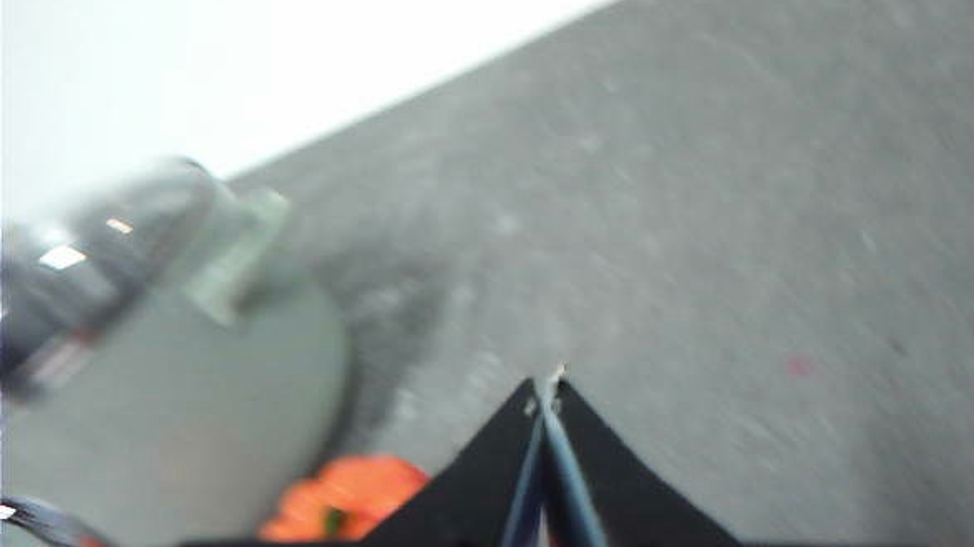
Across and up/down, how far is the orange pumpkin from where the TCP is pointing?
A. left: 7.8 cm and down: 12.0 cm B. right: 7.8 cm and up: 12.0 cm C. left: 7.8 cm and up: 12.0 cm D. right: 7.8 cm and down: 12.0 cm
A.
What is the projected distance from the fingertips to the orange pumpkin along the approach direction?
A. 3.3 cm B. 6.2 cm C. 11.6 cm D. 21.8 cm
C.
